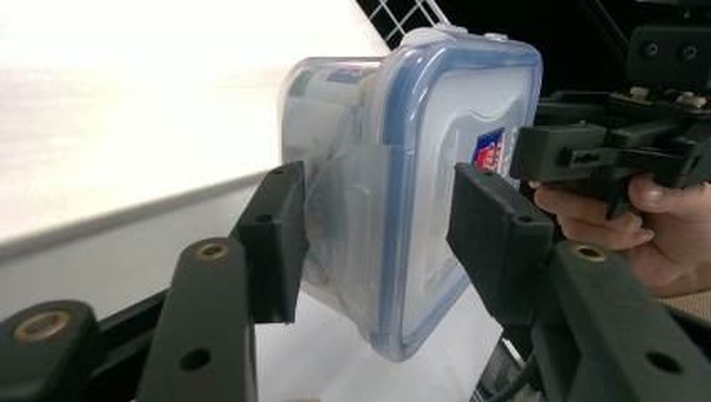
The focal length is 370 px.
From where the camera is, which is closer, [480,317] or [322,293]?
[322,293]

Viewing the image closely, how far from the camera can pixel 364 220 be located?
0.106 m

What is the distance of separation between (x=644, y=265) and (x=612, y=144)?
124 mm

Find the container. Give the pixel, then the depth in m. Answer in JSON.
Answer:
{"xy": [336, 108], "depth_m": 0.109}

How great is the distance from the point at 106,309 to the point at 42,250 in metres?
0.059

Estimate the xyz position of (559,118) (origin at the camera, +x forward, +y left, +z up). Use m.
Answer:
(0.211, -0.119, 0.049)

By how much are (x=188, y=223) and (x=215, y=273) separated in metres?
0.292

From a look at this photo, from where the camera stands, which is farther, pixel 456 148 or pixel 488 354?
pixel 488 354

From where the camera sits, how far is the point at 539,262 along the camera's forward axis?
77mm

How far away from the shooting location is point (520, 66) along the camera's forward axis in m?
0.159

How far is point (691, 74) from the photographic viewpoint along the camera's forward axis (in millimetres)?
186

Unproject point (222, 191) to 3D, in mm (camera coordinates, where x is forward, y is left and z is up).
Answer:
(368, 135, 10)

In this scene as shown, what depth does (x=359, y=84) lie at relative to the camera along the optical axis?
105mm

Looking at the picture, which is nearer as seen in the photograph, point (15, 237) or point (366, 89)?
point (366, 89)

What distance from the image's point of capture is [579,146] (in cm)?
15.5

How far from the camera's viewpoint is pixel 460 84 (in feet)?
0.373

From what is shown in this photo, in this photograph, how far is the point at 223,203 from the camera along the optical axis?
36.3 cm

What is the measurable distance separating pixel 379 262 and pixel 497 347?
1.887 ft
